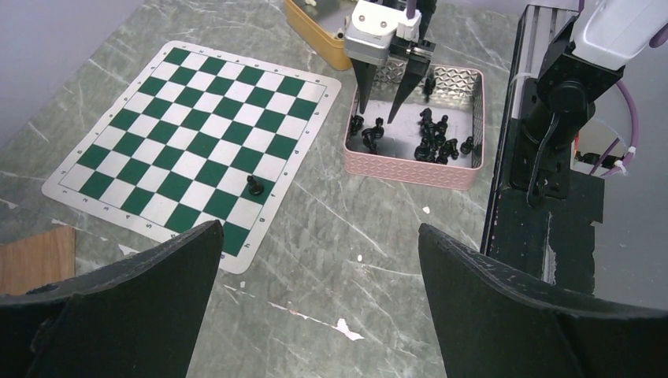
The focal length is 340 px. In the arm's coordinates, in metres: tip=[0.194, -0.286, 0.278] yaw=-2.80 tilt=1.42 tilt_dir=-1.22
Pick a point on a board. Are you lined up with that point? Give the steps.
Board: at (214, 120)
Spot straight below the gripper: (342, 328)
Error right in the picture ≈ -0.194 m
Error up in the picture ≈ 0.296 m
Picture right, in the arm's axes = (cos(yaw), sin(yaw)) = (cos(-2.80), sin(-2.80)) = (-0.942, -0.335)
Picture up, in the arm's axes = (-sin(yaw), cos(yaw)) = (0.335, -0.942)
Move = error right × picture right + error up × picture up = -0.194 × (-0.942, -0.335) + 0.296 × (0.335, -0.942) = (0.282, -0.214) m
Target = tip + move = (0.194, -0.286) + (0.282, -0.214) = (0.476, -0.500) m
Length of the move = √(0.282² + (-0.214)²) = 0.354 m
Lined up (within 0.02 m)? 0.354 ≥ 0.02, so no
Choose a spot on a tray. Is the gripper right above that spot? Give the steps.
Tray: at (458, 96)
Spot straight below the gripper: (342, 328)
Error right in the picture ≈ 0.179 m
Error up in the picture ≈ 0.329 m
Picture right, in the arm's axes = (cos(yaw), sin(yaw)) = (cos(-2.80), sin(-2.80)) = (-0.942, -0.335)
Picture up, in the arm's axes = (-sin(yaw), cos(yaw)) = (0.335, -0.942)
Move = error right × picture right + error up × picture up = 0.179 × (-0.942, -0.335) + 0.329 × (0.335, -0.942) = (-0.058, -0.370) m
Target = tip + move = (0.194, -0.286) + (-0.058, -0.370) = (0.136, -0.656) m
Length of the move = √((-0.058)² + (-0.370)²) = 0.375 m
Lined up (within 0.02 m)? 0.375 ≥ 0.02, so no
